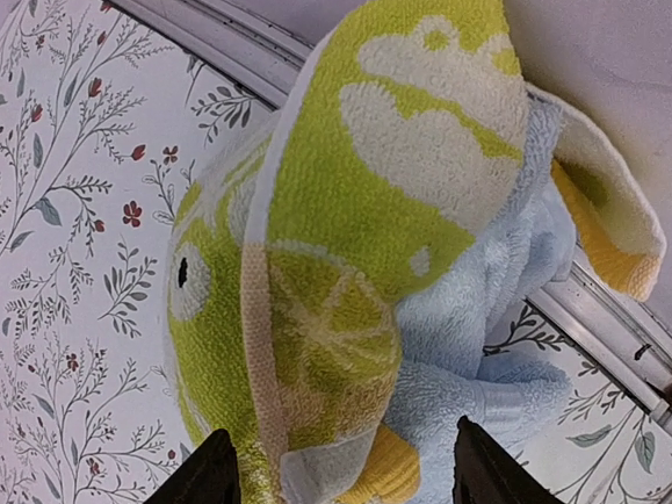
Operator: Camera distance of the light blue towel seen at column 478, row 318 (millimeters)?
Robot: Roughly 146 mm from the viewpoint.
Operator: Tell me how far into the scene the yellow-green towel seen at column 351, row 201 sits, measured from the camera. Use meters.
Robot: It's 0.088 m away.
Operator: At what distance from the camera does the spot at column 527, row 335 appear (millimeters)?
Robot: Maybe 181 mm.
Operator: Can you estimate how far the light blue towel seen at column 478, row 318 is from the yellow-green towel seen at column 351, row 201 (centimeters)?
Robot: Roughly 8.7 cm in a straight line.
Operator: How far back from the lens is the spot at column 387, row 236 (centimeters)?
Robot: Around 8.8 cm.
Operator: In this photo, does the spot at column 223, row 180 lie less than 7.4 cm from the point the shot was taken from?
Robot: No.
